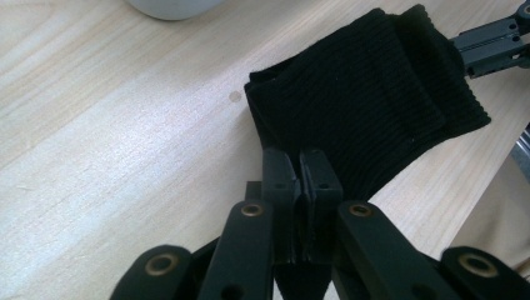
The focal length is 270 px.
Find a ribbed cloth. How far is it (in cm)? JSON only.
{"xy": [369, 99], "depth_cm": 13.7}
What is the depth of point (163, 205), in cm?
12.8
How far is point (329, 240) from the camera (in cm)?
7.9
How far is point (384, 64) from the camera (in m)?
0.14
